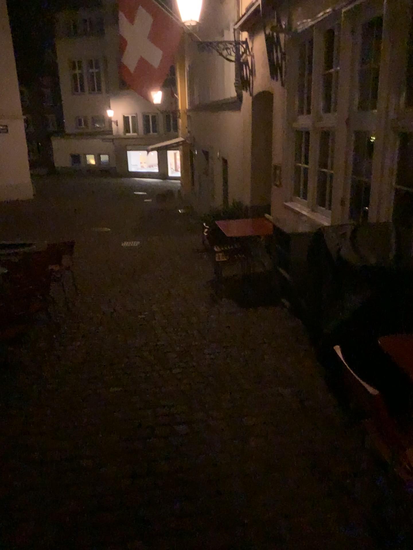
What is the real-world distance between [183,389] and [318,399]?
0.95 metres

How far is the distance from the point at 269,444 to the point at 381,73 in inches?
113

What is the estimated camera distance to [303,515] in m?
2.01

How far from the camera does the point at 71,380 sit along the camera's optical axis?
3520 mm

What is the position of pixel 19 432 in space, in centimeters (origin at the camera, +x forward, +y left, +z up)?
(280, 114, -100)

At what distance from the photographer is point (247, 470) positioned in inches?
92.1

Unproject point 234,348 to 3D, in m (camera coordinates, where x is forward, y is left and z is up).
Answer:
(4.00, -0.25, -0.69)

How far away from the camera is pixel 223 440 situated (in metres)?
2.63

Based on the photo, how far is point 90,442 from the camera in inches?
105

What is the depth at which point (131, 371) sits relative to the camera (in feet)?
12.0

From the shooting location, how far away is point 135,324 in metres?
4.70

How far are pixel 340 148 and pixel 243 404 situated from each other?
2.74 meters

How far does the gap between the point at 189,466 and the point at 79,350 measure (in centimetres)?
203

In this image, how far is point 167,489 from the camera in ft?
7.31

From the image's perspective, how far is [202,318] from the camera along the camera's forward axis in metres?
4.82

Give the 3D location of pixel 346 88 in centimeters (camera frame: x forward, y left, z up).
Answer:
(422, -130, 167)

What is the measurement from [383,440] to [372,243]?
5.11 feet
